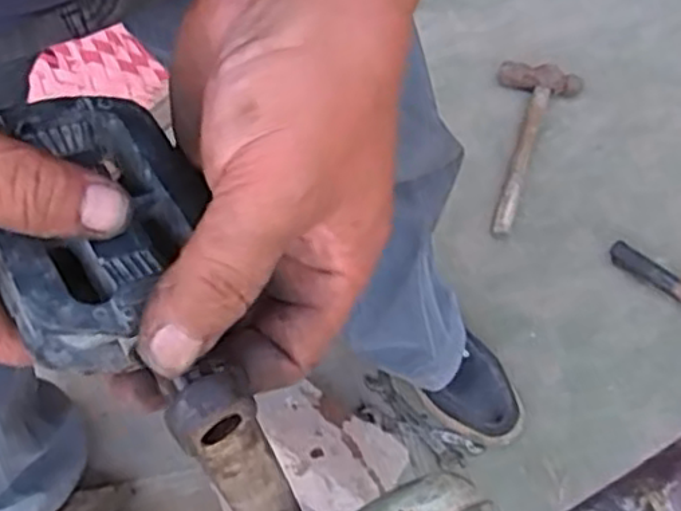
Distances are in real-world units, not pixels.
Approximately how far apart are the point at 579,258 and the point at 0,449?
0.740 meters

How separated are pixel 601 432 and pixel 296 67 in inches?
34.48

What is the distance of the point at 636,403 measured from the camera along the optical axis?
3.295 feet

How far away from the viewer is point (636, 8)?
1.380 m

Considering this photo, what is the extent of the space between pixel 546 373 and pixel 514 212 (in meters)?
0.234

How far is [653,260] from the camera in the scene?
105.6cm

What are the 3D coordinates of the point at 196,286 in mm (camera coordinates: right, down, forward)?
(-38, 8, 215)

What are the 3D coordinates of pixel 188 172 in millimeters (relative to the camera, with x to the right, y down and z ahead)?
(-51, -28, 272)

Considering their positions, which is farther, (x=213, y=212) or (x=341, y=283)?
(x=341, y=283)

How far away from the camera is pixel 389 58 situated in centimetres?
23.5

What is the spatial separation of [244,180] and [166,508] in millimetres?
835

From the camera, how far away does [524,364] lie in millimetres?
1036

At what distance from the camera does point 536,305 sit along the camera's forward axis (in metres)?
1.075

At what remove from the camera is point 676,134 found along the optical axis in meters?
1.207

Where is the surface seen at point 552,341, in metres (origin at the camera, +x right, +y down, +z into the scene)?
(0.269, 0.107, 1.047)

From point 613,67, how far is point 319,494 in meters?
0.833

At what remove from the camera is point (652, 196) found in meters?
1.141

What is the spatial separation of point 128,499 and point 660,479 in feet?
2.334

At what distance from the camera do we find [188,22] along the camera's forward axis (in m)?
0.251
